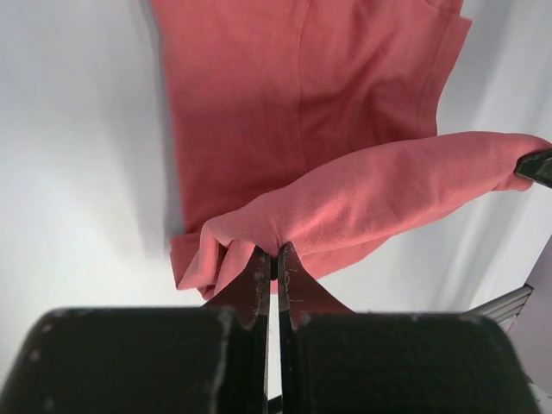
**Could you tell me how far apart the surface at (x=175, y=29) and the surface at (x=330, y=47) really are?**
11.1 centimetres

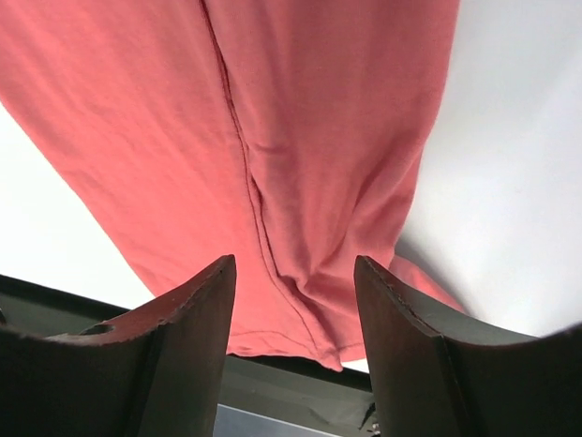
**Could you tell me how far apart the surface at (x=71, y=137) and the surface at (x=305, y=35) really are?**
14.8 centimetres

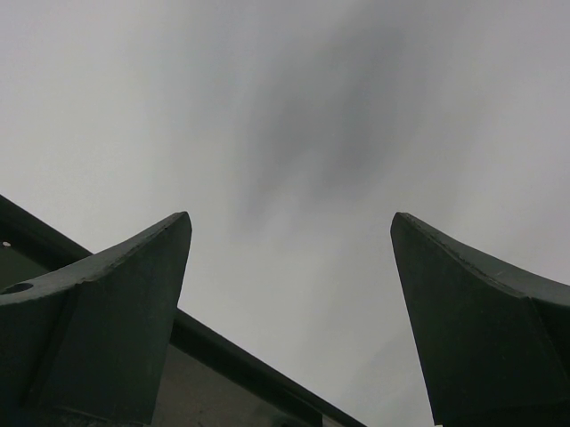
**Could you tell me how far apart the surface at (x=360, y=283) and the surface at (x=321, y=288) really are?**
3.0 centimetres

